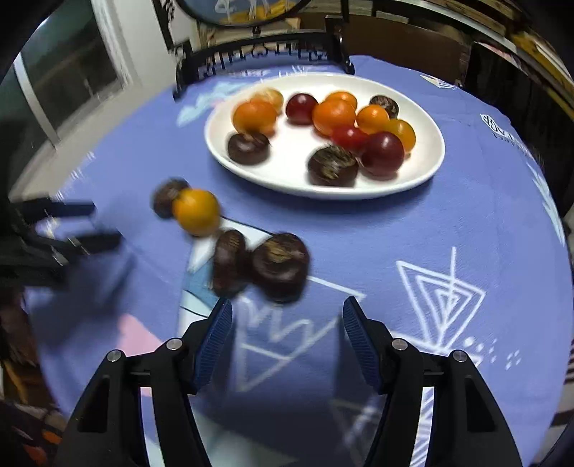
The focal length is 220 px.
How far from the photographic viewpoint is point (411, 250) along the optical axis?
149 millimetres

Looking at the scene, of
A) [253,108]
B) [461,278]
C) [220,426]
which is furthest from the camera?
[253,108]

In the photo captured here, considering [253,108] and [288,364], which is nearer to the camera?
[288,364]

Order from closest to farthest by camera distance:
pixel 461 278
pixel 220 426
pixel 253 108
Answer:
pixel 220 426, pixel 461 278, pixel 253 108

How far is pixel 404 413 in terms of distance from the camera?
0.04 meters

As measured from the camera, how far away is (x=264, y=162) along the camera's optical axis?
7.70 inches

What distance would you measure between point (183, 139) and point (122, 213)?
0.13 m

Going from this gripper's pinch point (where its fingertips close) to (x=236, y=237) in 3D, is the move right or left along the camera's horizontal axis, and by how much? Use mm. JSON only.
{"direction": "left", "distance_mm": 33}

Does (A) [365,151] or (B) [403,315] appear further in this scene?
(A) [365,151]

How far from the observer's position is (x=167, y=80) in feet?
3.09

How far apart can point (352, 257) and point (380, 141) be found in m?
0.10

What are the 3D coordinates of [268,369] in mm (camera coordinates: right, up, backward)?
(-12, -76, -119)

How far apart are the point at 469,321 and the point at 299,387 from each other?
0.13 m

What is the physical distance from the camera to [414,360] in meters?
0.06

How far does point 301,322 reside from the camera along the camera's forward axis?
0.13 m

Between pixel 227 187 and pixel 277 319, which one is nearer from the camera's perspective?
pixel 277 319

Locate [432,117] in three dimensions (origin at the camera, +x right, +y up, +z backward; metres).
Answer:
(0.218, 0.193, -0.240)

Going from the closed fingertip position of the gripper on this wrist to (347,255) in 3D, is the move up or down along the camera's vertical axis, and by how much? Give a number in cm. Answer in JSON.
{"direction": "up", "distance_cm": 2.9}

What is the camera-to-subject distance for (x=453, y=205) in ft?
0.54

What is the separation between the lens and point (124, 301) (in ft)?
0.48

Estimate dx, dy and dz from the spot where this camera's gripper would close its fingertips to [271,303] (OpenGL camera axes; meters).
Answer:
(-0.012, -0.002, -0.012)

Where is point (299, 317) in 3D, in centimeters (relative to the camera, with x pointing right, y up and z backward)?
(0.7, -4.6, -13.5)

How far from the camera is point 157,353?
6.6cm

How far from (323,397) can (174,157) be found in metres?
0.29

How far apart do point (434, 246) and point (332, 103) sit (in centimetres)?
16.4

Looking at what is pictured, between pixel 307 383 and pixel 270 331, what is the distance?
0.136 ft

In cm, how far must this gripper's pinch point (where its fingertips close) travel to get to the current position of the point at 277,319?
1.5
